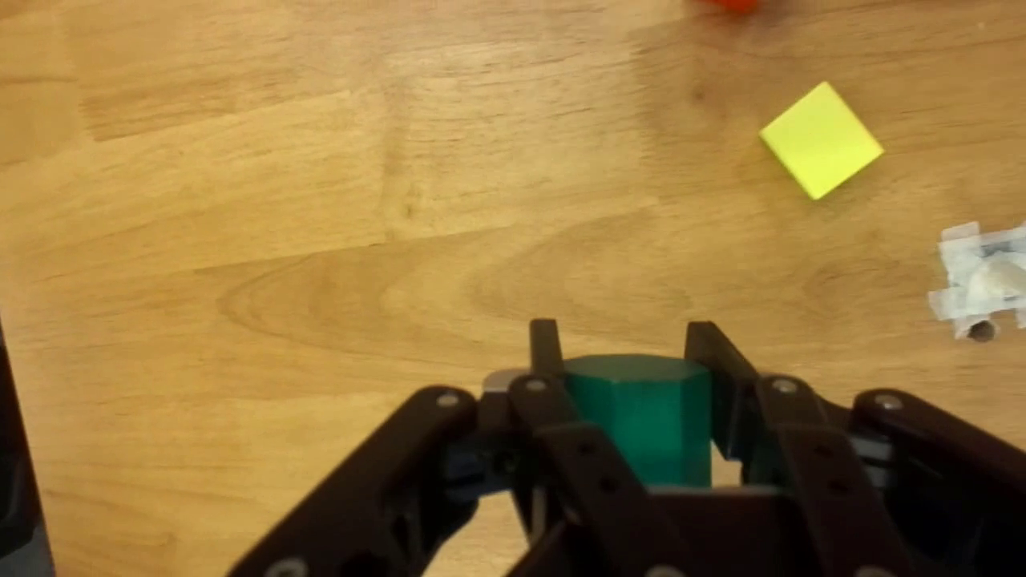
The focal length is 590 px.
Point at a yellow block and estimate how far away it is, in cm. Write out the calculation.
Location: (817, 137)
Edge pixels: (791, 106), (850, 177)
Size in the image = sqrt((850 - 791)**2 + (177 - 106)**2) = 92 px
Actual size ~ 3.4 cm
Distance from the camera = focal length * actual size / size in the image = 590 * 3.4 / 92 = 21.8 cm
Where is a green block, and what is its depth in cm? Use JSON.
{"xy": [639, 393], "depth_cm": 13.9}
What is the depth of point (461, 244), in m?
0.285
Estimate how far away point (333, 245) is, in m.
0.301
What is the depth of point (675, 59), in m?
0.252
